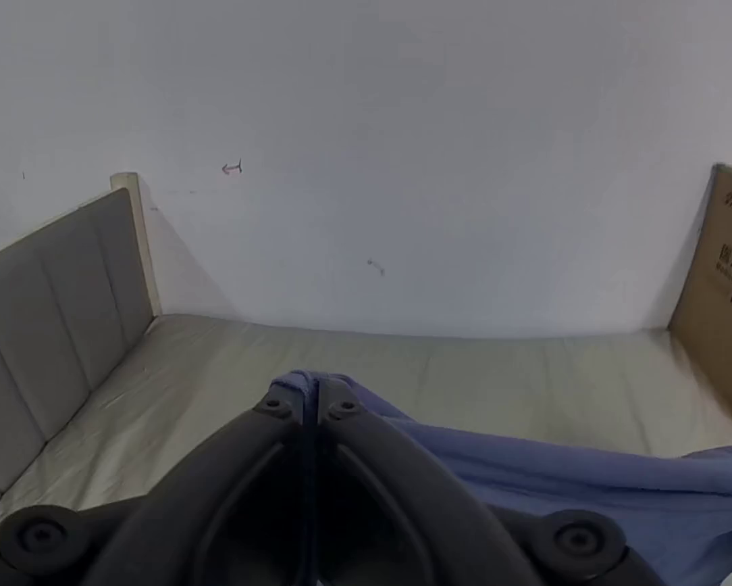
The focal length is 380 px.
Roughly how far is the surface at (x=25, y=205) from the surface at (x=532, y=161) in the actual scene? (in centimetres) Reply in plain English.
=> The surface at (x=25, y=205) and the surface at (x=532, y=161) sit about 142.7 centimetres from each other.
depth of the surface at (x=381, y=115)
(in centimetres) Reply in plain English.
=> In camera coordinates, the surface at (x=381, y=115) has a depth of 72.8 centimetres.
Is the surface at (x=530, y=382) set back farther from the camera than the surface at (x=44, y=451)? (Y/N)
=> Y
